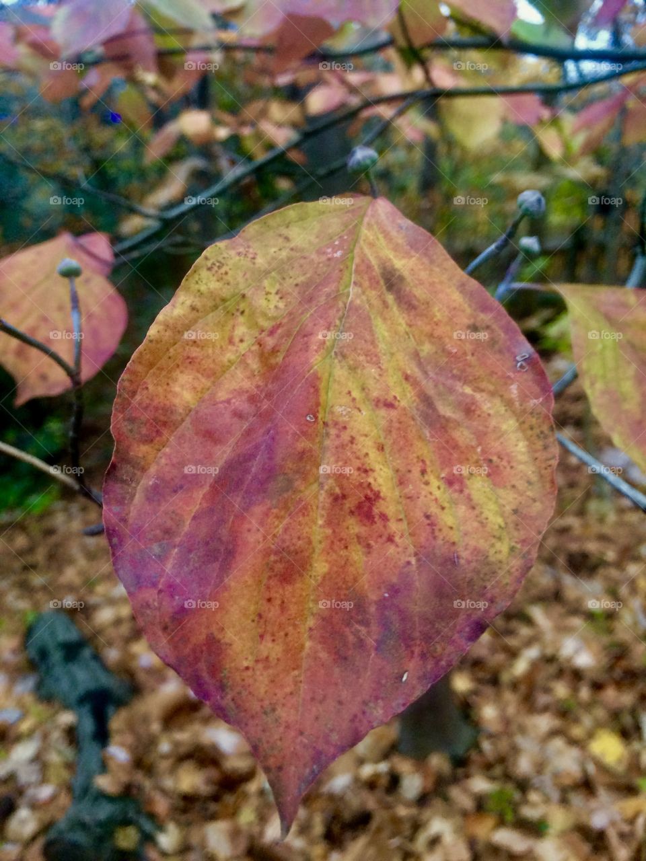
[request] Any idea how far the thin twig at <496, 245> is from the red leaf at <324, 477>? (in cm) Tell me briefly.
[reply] Around 7.3 centimetres.
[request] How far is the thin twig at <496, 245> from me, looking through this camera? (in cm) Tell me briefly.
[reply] Somewhere near 16.2 centimetres.
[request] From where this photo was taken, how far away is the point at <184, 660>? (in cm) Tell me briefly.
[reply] Around 11.7 centimetres.
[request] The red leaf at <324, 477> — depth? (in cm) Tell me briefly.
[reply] Estimated at 12.3 centimetres.
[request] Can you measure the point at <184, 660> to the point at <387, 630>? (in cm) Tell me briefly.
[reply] That's roughly 3.3 centimetres.
